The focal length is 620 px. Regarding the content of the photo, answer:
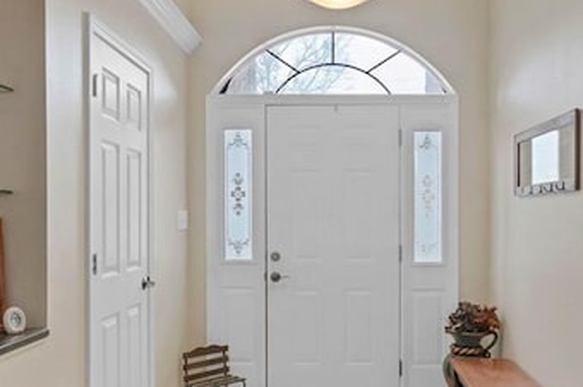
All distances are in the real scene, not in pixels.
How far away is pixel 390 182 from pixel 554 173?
152 cm

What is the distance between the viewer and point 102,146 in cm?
290

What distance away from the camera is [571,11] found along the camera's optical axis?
2.81m

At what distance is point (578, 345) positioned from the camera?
2.62m

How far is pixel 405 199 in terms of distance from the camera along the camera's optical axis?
4.36 meters

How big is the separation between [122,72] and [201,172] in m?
1.33

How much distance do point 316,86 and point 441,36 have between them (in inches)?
37.0

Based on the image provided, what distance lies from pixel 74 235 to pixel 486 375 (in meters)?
2.24

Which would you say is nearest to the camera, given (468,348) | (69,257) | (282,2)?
(69,257)

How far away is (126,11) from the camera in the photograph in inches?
127

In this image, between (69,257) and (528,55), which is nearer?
(69,257)

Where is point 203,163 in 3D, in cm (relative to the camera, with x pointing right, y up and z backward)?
(-62, 21, -442)

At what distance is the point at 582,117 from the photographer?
8.65ft

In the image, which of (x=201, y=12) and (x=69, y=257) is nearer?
(x=69, y=257)

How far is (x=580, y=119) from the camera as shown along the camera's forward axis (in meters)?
2.65

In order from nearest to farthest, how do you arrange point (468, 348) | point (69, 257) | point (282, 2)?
point (69, 257) → point (468, 348) → point (282, 2)

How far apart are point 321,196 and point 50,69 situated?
2320mm

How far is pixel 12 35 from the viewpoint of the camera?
7.72 ft

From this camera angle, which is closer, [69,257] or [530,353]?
[69,257]

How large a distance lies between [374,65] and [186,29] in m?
1.33

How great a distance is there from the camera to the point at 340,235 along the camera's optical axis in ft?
14.3

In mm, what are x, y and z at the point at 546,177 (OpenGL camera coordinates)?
(1285, 80, -3082)

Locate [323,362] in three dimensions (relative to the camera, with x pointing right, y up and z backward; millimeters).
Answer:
(228, -1207, -4330)
